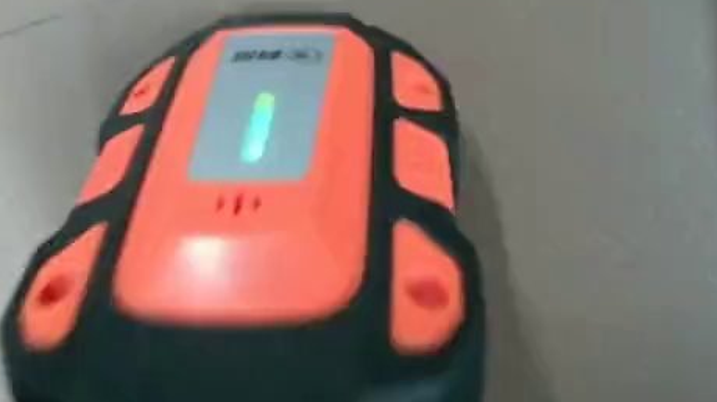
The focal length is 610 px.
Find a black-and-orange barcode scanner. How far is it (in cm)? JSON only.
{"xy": [242, 334], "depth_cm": 7.2}
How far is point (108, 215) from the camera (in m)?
0.089
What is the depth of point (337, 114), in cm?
10.3
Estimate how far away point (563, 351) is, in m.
0.181
